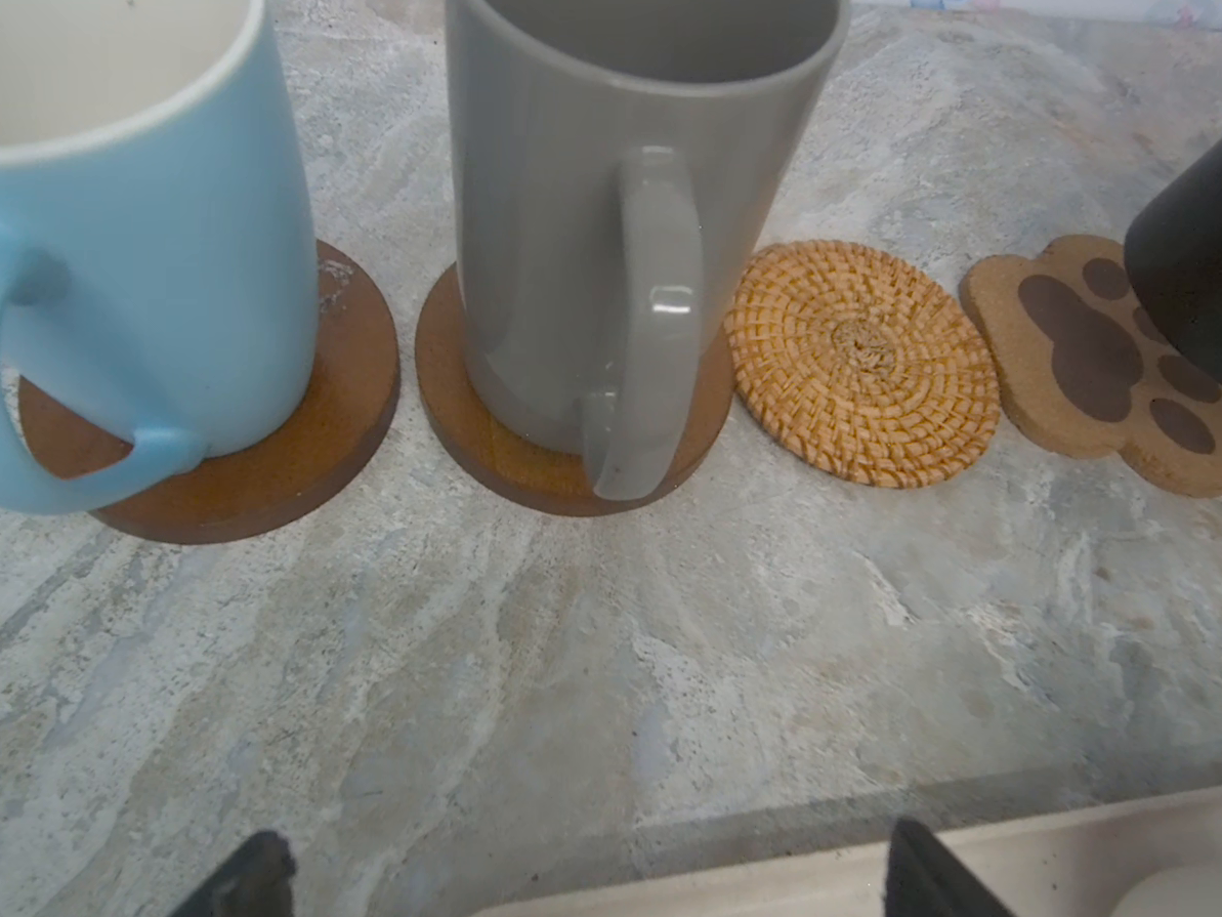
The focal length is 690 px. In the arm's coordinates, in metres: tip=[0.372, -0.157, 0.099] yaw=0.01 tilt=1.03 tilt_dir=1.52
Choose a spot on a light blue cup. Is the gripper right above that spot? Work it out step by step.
Light blue cup: pixel (8, 51)
Going straight down, the gripper lands at: (536, 897)
Offset right in the image ≈ -0.126 m
Offset up in the image ≈ 0.149 m
Image right, in the arm's axes = (cos(yaw), sin(yaw)) = (cos(0.01), sin(0.01)) = (1.000, 0.010)
Image up, in the arm's axes = (-sin(yaw), cos(yaw)) = (-0.010, 1.000)
Move = offset right * image right + offset up * image up = -0.126 * (1.000, 0.010) + 0.149 * (-0.010, 1.000) = (-0.127, 0.148) m
Goal = tip + move = (0.372, -0.157) + (-0.127, 0.148) = (0.245, -0.009) m
Distance to move = sqrt((-0.127)^2 + 0.148^2) = 0.195 m
Lined up (within 0.02 m)? 0.195 >= 0.02, so no
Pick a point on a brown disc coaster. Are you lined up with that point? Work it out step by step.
Brown disc coaster: pixel (247, 491)
Going straight down, the gripper lands at: (536, 897)
Offset right in the image ≈ -0.084 m
Offset up in the image ≈ 0.094 m
Image right, in the arm's axes = (cos(yaw), sin(yaw)) = (cos(0.01), sin(0.01)) = (1.000, 0.010)
Image up, in the arm's axes = (-sin(yaw), cos(yaw)) = (-0.010, 1.000)
Move = offset right * image right + offset up * image up = -0.084 * (1.000, 0.010) + 0.094 * (-0.010, 1.000) = (-0.085, 0.093) m
Goal = tip + move = (0.372, -0.157) + (-0.085, 0.093) = (0.287, -0.064) m
Distance to move = sqrt((-0.085)^2 + 0.093^2) = 0.126 m
Lined up (within 0.02 m)? 0.126 >= 0.02, so no
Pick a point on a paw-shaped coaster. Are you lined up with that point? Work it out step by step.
Paw-shaped coaster: pixel (1100, 388)
Going straight down, the gripper lands at: (536, 897)
Offset right in the image ≈ 0.211 m
Offset up in the image ≈ 0.156 m
Image right, in the arm's axes = (cos(yaw), sin(yaw)) = (cos(0.01), sin(0.01)) = (1.000, 0.010)
Image up, in the arm's axes = (-sin(yaw), cos(yaw)) = (-0.010, 1.000)
Move = offset right * image right + offset up * image up = 0.211 * (1.000, 0.010) + 0.156 * (-0.010, 1.000) = (0.209, 0.158) m
Goal = tip + move = (0.372, -0.157) + (0.209, 0.158) = (0.581, 0.001) m
Distance to move = sqrt(0.209^2 + 0.158^2) = 0.262 m
Lined up (within 0.02 m)? 0.262 >= 0.02, so no
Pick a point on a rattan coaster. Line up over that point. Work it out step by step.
Rattan coaster: pixel (861, 355)
Going straight down, the gripper lands at: (536, 897)
Offset right in the image ≈ 0.118 m
Offset up in the image ≈ 0.164 m
Image right, in the arm's axes = (cos(yaw), sin(yaw)) = (cos(0.01), sin(0.01)) = (1.000, 0.010)
Image up, in the arm's axes = (-sin(yaw), cos(yaw)) = (-0.010, 1.000)
Move = offset right * image right + offset up * image up = 0.118 * (1.000, 0.010) + 0.164 * (-0.010, 1.000) = (0.116, 0.165) m
Goal = tip + move = (0.372, -0.157) + (0.116, 0.165) = (0.488, 0.008) m
Distance to move = sqrt(0.116^2 + 0.165^2) = 0.202 m
Lined up before moving (within 0.02 m)? 0.202 >= 0.02, so no
